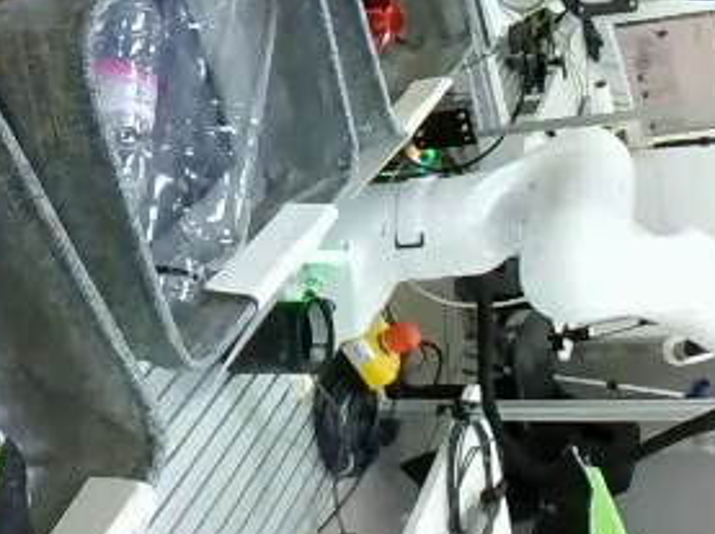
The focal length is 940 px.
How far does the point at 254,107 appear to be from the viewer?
72.3 centimetres

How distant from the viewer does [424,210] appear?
1.01m

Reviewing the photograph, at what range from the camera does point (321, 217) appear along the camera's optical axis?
26.27 inches

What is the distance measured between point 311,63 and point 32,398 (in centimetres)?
35.3

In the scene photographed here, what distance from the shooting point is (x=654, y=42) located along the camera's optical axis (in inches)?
100.17

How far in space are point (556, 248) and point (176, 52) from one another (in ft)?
1.43

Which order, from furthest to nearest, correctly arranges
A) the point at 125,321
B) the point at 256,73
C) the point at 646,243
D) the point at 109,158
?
the point at 646,243 > the point at 256,73 > the point at 125,321 > the point at 109,158

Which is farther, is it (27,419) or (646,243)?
(646,243)

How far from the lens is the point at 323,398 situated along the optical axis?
1164 mm

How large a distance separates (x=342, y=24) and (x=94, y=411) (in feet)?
1.32

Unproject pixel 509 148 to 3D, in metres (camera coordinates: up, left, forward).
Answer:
(0.271, -0.356, 2.141)

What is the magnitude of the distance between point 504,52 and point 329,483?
123.7 centimetres

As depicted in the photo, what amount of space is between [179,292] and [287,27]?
225 mm

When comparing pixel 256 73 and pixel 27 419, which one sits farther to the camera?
pixel 256 73

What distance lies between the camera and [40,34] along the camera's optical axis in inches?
17.16

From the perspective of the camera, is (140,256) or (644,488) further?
(644,488)

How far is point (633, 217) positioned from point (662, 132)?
6.447 feet

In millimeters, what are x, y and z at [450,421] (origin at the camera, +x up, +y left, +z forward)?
(-219, -135, 1322)

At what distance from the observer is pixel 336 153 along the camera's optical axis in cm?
72.5

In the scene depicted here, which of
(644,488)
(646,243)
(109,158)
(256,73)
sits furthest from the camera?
(644,488)

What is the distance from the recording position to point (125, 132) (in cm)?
60.0

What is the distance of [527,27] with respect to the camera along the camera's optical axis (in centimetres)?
213.4

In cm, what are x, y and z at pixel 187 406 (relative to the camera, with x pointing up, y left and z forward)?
(-13.9, 16.8, 91.4)
